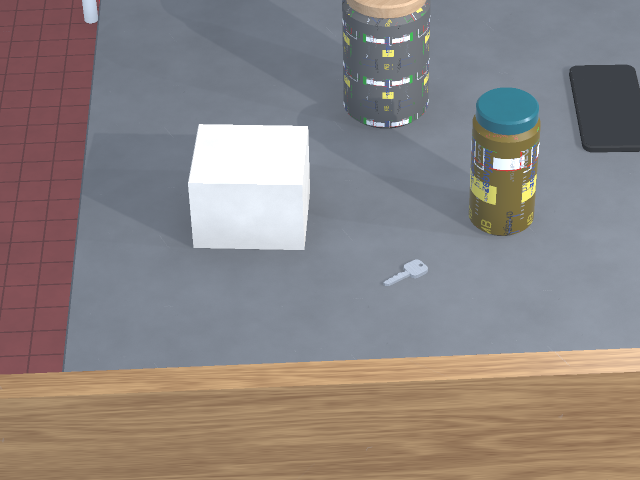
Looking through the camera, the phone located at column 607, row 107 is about 5.9 feet away.
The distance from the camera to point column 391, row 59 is 5.7 feet.
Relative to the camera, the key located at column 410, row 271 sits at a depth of 5.3 feet.
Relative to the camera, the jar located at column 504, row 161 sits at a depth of 5.3 feet.
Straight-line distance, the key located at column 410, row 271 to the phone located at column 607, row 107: 1.0 feet.
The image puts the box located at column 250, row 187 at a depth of 5.3 feet.
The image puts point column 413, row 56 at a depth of 5.7 feet.
